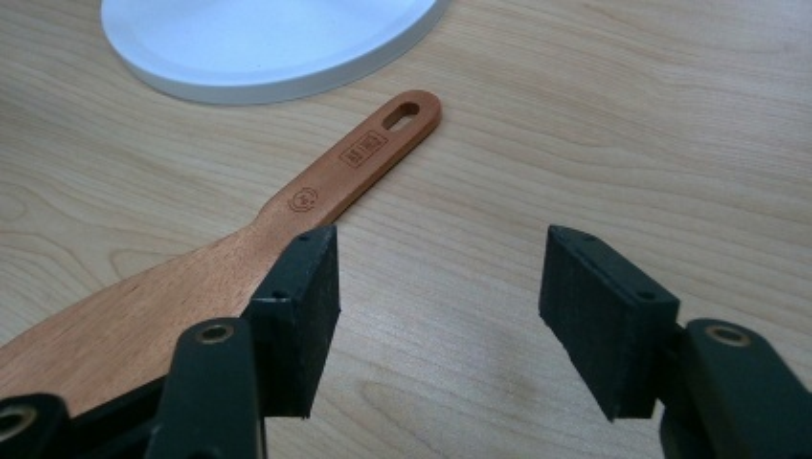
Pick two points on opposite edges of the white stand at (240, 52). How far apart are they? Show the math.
Real size ≈ 15.0 cm
Opposite edges: (117, 52), (403, 52)
Size in the image = 403 - 117 = 286 px
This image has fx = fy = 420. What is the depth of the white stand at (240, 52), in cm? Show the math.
Depth = focal length × real size / size in the image = 420 × 15.0 / 286 = 22.0 cm
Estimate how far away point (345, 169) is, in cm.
16.9
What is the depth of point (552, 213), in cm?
16.2
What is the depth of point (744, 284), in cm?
14.3
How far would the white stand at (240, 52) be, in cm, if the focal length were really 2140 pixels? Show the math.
Depth = focal length × real size / size in the image = 2140 × 15.0 / 286 = 112.2 cm
